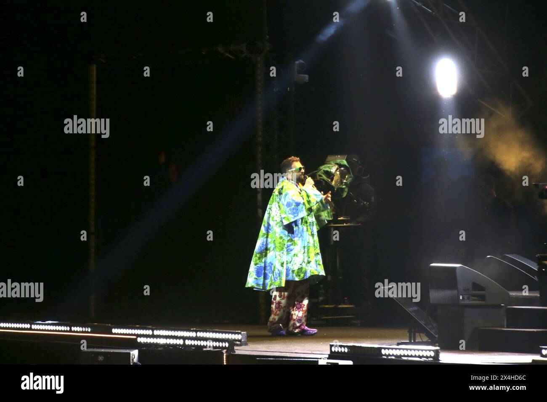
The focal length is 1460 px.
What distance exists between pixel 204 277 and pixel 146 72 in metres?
2.60

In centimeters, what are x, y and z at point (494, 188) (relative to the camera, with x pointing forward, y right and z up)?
(2123, 321, 19)

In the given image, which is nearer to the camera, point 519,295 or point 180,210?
point 519,295

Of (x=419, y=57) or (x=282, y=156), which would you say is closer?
(x=282, y=156)

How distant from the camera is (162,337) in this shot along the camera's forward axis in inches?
448

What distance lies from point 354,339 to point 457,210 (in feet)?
18.9

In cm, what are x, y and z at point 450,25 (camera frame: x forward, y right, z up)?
(2114, 256, 254)

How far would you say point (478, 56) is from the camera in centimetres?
2142

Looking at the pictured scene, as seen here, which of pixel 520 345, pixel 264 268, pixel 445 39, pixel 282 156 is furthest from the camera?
pixel 445 39

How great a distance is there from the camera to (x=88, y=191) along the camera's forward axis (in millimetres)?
17469

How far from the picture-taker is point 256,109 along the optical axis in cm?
1650

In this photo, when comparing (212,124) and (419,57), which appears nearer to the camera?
(212,124)

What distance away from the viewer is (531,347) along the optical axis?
37.4 feet

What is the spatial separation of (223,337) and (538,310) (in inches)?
105

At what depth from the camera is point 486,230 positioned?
1864cm

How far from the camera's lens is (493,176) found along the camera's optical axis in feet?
71.6

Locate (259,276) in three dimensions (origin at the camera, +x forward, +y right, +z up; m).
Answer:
(14.26, -0.13, -0.74)

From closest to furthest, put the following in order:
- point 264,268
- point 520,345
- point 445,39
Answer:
1. point 520,345
2. point 264,268
3. point 445,39

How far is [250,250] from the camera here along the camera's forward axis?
17141 millimetres

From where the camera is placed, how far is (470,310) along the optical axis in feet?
39.0

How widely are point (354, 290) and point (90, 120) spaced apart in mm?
3815

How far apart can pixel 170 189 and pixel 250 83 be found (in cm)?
165

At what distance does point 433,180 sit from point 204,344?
37.7 ft
